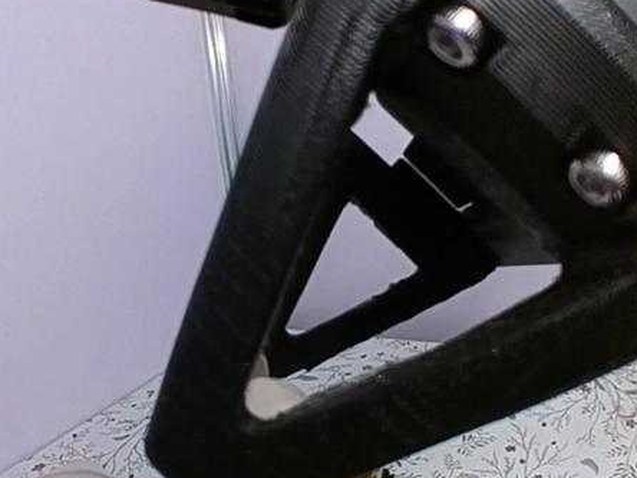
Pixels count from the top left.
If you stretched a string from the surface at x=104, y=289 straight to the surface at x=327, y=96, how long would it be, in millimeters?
About 706 mm.
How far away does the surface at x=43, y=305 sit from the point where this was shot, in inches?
About 23.0 in.
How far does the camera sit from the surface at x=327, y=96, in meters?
About 0.048 m.
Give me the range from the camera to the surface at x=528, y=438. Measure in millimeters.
About 472 mm.
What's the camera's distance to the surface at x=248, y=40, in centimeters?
About 83.8 cm.
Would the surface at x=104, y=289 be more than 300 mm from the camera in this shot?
Yes.
